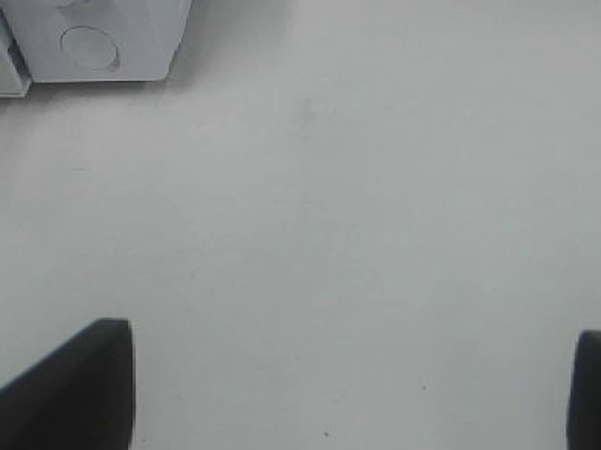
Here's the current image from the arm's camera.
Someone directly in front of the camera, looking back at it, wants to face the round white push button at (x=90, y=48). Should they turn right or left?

Right.

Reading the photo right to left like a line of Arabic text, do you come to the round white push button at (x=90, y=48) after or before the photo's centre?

After.

